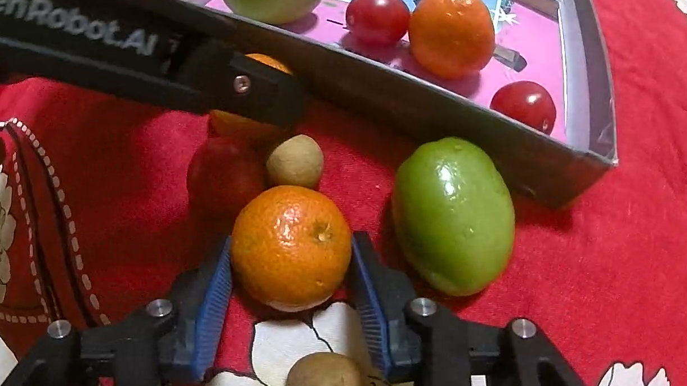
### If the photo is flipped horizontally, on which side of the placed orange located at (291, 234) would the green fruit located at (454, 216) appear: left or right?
left

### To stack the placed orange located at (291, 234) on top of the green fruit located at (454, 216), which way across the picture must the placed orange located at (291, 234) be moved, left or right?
right

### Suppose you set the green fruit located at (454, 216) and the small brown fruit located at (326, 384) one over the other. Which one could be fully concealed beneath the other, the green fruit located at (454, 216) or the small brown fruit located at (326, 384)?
the small brown fruit

